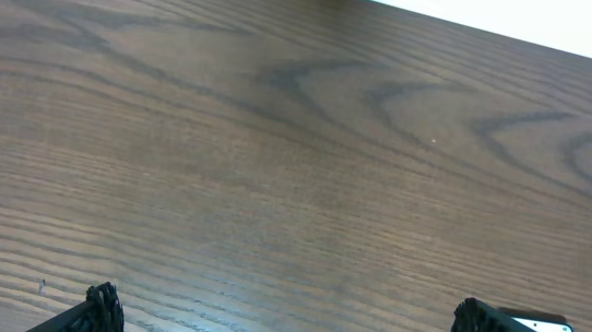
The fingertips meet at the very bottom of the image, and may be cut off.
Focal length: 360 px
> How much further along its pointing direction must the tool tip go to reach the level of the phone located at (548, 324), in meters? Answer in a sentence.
Depth-wise, along the approach, the phone located at (548, 324) lies in front of the fingers by 0.168 m.
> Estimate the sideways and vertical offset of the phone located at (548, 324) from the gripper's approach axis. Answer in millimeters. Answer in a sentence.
To center the phone located at (548, 324) on the tool axis, the gripper moves 241 mm to the right and 178 mm down.
